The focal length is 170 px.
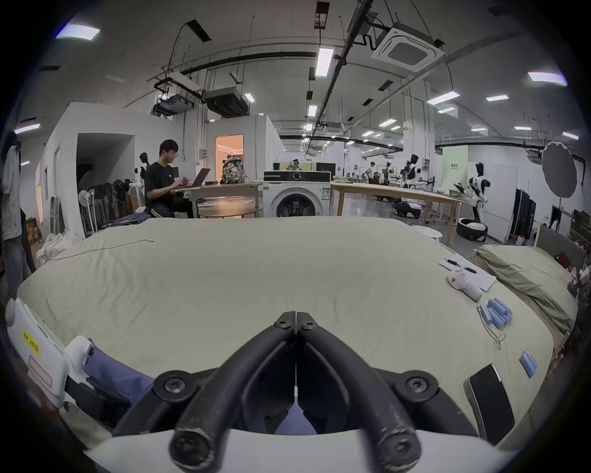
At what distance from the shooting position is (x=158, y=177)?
1413mm

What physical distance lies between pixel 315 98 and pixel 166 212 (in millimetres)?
8476

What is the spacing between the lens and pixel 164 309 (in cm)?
28.6

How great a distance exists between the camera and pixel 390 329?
0.856 ft

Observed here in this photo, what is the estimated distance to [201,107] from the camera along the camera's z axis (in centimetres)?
455.2

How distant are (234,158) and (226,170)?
15.4cm

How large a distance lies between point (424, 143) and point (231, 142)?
7.178 metres

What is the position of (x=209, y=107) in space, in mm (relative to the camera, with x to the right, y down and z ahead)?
(-2716, -4094, 4104)

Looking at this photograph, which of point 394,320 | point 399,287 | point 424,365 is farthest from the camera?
point 399,287

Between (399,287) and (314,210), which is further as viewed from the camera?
(314,210)

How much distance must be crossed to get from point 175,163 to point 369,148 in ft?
26.498

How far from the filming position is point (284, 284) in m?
0.402

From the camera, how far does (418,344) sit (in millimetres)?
216

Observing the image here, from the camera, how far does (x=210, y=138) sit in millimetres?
5443

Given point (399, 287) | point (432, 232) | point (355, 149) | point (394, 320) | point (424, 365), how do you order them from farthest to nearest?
point (355, 149) > point (432, 232) > point (399, 287) > point (394, 320) > point (424, 365)

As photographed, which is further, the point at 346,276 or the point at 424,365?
the point at 346,276

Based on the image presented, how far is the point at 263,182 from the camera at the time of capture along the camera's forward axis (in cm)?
142.8

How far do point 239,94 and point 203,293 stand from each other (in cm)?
612.9

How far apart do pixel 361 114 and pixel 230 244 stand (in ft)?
31.158

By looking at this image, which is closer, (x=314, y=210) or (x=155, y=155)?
(x=314, y=210)

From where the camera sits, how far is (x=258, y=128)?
5430 millimetres

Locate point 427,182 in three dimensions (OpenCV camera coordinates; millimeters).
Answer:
(3176, -1293, 3299)

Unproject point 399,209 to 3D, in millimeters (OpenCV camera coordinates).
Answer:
(2474, -635, 3660)
